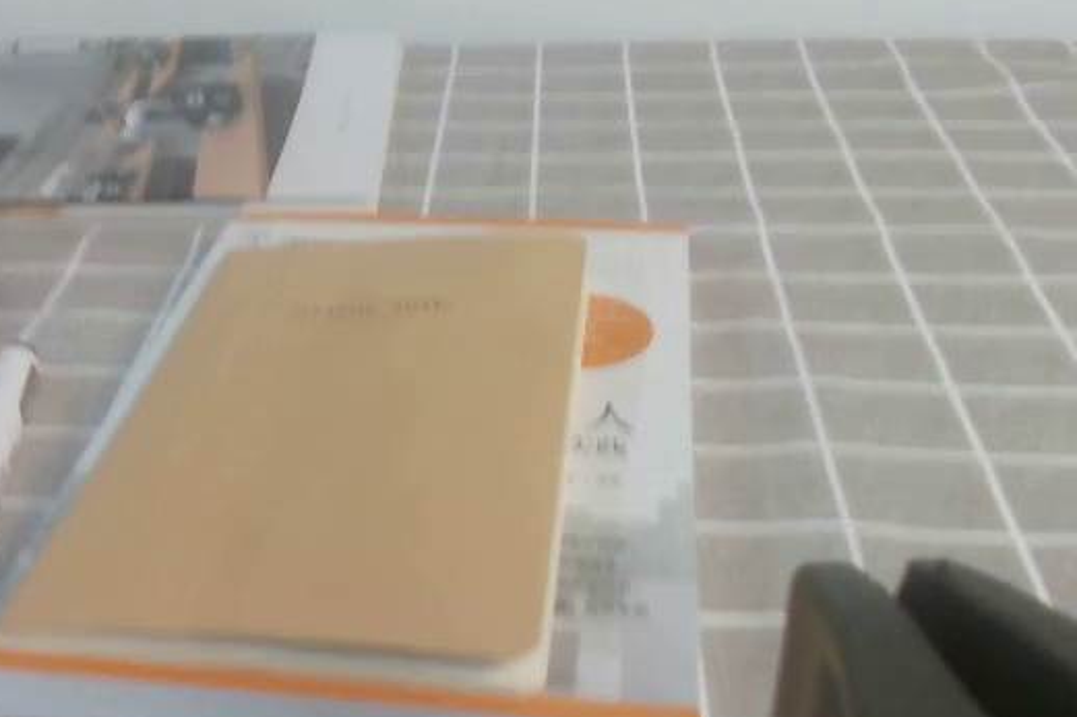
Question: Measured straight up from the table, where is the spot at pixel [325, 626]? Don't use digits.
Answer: three centimetres

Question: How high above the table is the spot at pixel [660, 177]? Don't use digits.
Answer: zero centimetres

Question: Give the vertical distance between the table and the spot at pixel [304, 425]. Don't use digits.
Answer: three centimetres

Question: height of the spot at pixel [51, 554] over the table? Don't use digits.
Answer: two centimetres

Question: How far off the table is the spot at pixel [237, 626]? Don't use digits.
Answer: three centimetres

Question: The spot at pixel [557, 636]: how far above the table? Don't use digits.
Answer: two centimetres

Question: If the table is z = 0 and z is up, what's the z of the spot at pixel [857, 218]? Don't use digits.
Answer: zero centimetres

